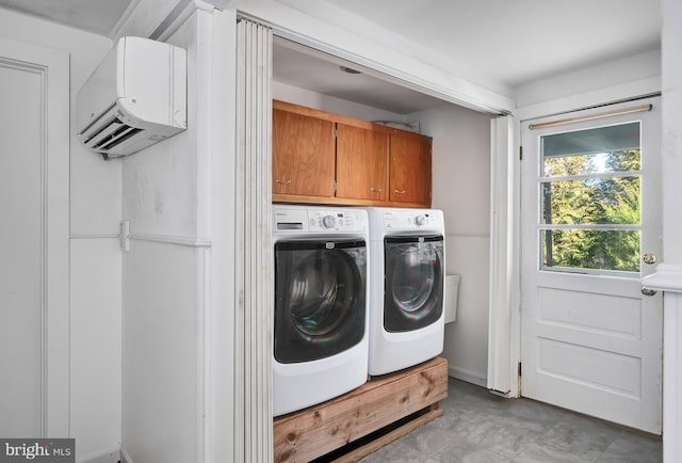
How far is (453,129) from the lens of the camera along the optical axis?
3475 millimetres

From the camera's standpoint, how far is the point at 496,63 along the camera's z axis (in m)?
2.60

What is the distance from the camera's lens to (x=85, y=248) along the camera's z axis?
2102 millimetres

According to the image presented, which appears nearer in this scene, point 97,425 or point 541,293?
point 97,425

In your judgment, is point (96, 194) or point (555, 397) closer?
point (96, 194)

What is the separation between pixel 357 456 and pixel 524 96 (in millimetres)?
2664

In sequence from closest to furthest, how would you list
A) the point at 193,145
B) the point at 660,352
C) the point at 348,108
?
the point at 193,145 → the point at 660,352 → the point at 348,108

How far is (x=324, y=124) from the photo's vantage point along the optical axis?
8.98ft

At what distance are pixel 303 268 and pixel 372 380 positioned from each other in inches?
34.5

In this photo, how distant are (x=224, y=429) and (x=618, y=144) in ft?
9.13

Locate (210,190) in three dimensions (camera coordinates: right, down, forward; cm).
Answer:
(-48, -15, 149)

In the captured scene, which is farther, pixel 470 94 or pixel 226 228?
pixel 470 94

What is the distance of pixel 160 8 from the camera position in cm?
163

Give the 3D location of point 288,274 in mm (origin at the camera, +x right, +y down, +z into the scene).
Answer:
(-249, 204, 1937)

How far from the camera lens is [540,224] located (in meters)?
2.97

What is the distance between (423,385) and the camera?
261 centimetres

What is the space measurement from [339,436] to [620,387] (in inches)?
72.8

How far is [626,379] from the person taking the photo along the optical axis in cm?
259

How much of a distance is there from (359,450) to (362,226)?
1.23m

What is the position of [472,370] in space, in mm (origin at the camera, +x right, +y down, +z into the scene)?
(1083, 1145, 3375)

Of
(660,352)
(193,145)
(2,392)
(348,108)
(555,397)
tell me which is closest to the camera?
(193,145)

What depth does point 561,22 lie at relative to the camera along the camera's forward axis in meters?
2.07

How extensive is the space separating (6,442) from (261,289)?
1534 millimetres
